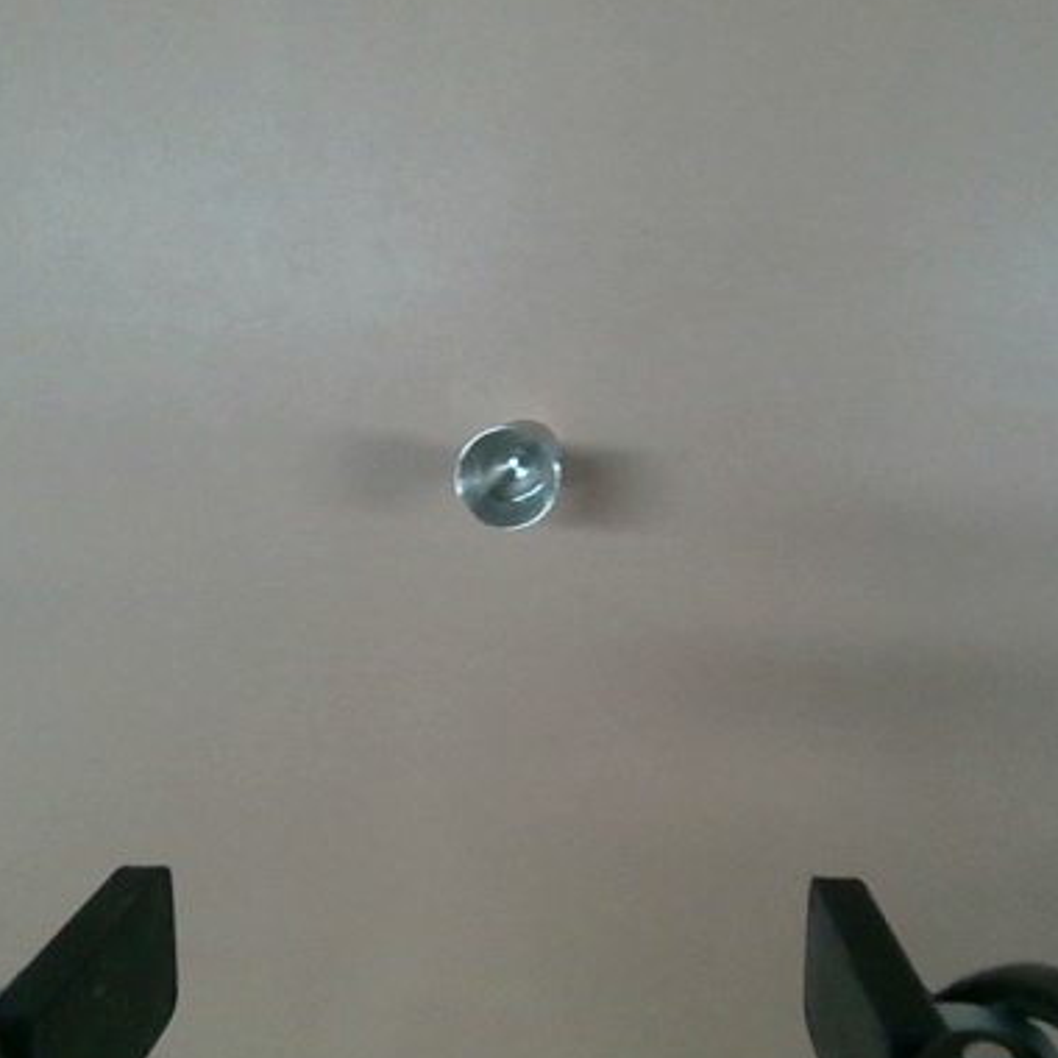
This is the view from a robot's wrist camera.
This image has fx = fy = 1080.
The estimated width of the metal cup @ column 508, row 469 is five centimetres.
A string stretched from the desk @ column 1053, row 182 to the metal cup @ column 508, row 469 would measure thirty-four centimetres.
